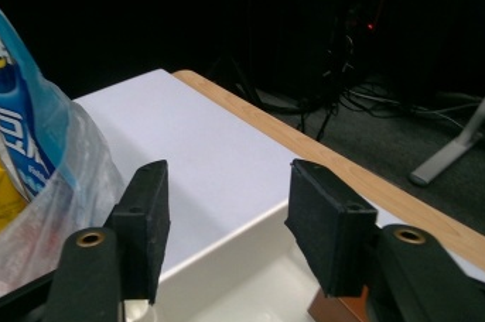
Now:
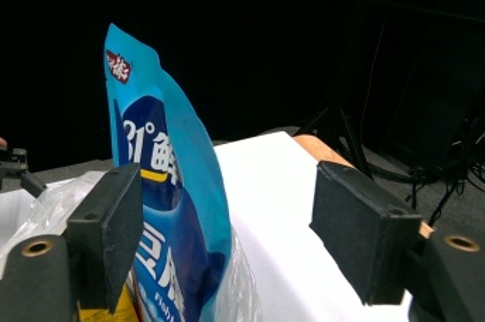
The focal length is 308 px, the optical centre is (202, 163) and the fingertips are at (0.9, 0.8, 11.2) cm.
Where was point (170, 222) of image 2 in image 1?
[19, 97]
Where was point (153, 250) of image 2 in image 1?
[17, 132]
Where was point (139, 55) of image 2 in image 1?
out of view
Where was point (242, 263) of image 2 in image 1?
[91, 126]
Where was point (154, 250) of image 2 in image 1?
[18, 131]
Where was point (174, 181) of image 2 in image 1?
[10, 62]
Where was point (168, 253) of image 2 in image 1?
[27, 129]
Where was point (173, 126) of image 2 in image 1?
out of view
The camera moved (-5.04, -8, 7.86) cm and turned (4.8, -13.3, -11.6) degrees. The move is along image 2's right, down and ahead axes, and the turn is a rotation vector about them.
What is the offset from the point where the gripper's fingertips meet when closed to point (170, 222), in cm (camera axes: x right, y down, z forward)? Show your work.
Match in image 1: (19, 97)
Lens distortion: small
Corrected for the turn = (19, 97) rotated by (-4.8, 13.3, 11.6) degrees = (119, 104)
Parallax in y = 104 - 222 = -118 px
Pixels from centre = 104 - 163 = -59 px
Depth = (focal length · move down - pixels from centre · move ahead) / parallax = (308 · (-8) - (-59) · 7.86) / (-118) = (-2464 - (-463.74)) / (-118) = -2000.26 / (-118) = 17.0 cm
Right of the camera = (x - centre x) · depth / focal length = (170 - 202) · 17.0 / 308 = -1.8 cm
Down from the camera = (y - centre y) · depth / focal length = (222 - 163) · 17.0 / 308 = 3.3 cm
From the fingertips = (right, down, depth) - fingertips = (-1.8, 3.3, 17.0) - (0.9, 0.8, 11.2) = (-2.7, 2.5, 5.8) cm
Is that point where the fingertips would close? no
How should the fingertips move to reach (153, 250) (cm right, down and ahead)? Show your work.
Match in image 1: (17, 132)
Lens distortion: small
Corrected for the turn = (17, 132) rotated by (-4.8, 13.3, 11.6) degrees = (111, 134)
Parallax in y = 134 - 250 = -116 px
Pixels from centre = 134 - 163 = -29 px
Depth = (focal length · move down - pixels from centre · move ahead) / parallax = (308 · (-8) - (-29) · 7.86) / (-116) = (-2464 - (-227.94)) / (-116) = -2236.06 / (-116) = 19.3 cm
Right of the camera = (x - centre x) · depth / focal length = (153 - 202) · 19.3 / 308 = -3.1 cm
Down from the camera = (y - centre y) · depth / focal length = (250 - 163) · 19.3 / 308 = 5.5 cm
From the fingertips = (right, down, depth) - fingertips = (-3.1, 5.5, 19.3) - (0.9, 0.8, 11.2) = (-4.0, 4.7, 8.1) cm
Is that point where the fingertips would close? no
